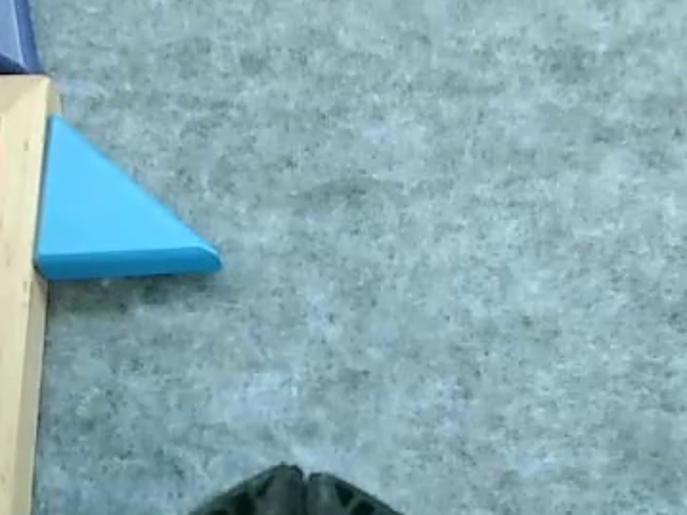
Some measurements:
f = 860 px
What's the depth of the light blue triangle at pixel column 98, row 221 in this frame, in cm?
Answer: 16.5 centimeters
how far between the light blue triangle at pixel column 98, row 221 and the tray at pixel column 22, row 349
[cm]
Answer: 2.8 centimeters
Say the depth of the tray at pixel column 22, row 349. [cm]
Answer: 15.5 centimeters
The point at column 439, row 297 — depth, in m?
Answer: 0.166 meters
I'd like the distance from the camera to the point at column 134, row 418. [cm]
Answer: 15.8 centimeters
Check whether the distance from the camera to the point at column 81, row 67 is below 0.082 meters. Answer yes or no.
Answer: no
